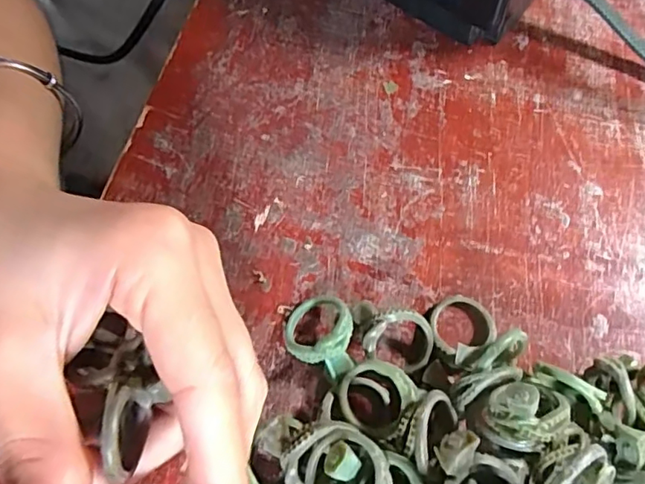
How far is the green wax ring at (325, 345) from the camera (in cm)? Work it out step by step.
Edges: (331, 296), (331, 380)
Physical size ≈ 2.8 cm
Apparent size = 380 − 296 = 84 px
Focal length ≈ 530 px
Distance from the camera = focal length × physical size / apparent size = 530 × 2.8 / 84 = 17.7 cm
